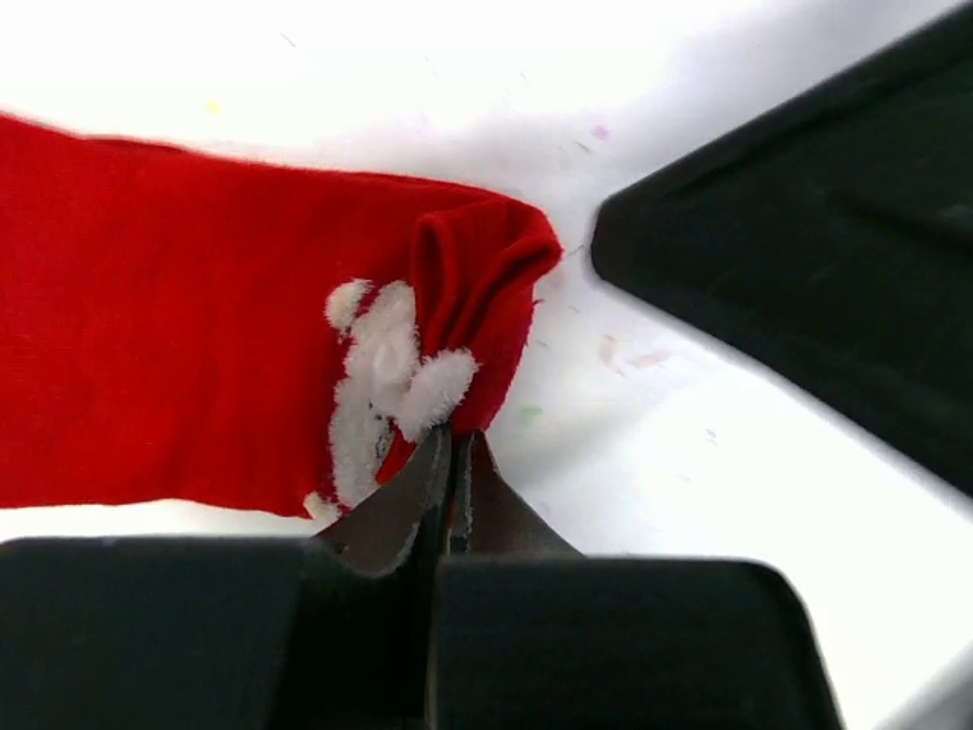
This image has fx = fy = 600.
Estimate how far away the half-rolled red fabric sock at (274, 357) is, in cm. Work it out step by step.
Real span: about 7.9 cm
Endpoints: (270, 511), (280, 168)
Apparent span = sqrt((280 - 270)^2 + (511 - 168)^2) = 343 px
Distance = focal length * real span / apparent span = 600 * 7.9 / 343 = 13.8 cm
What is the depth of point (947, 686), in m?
0.293
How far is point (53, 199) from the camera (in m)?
0.117
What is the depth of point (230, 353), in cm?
13.2
